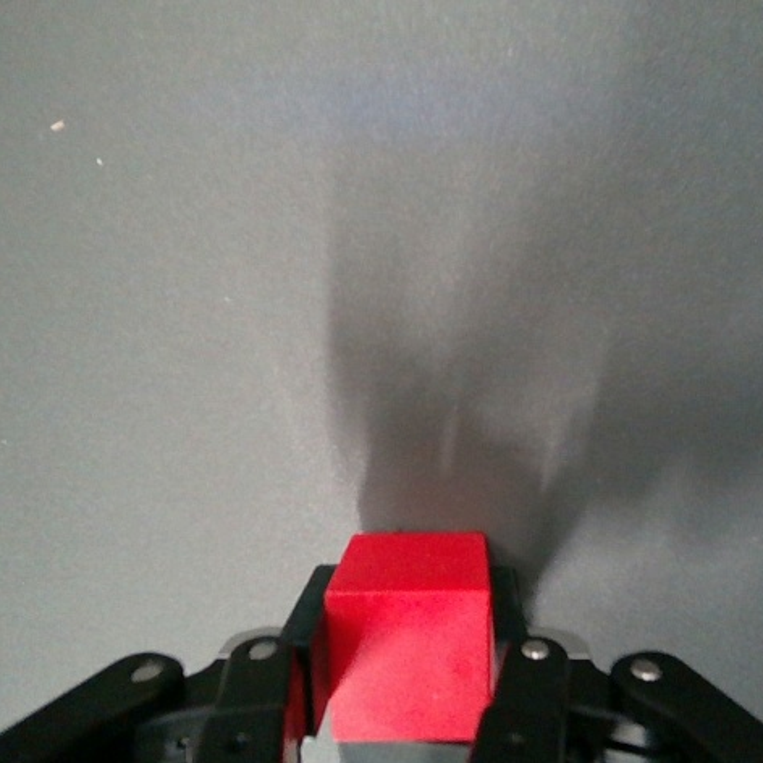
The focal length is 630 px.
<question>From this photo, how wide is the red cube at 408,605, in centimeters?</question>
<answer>3.4 cm.</answer>
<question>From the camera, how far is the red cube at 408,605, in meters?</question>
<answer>0.127 m.</answer>
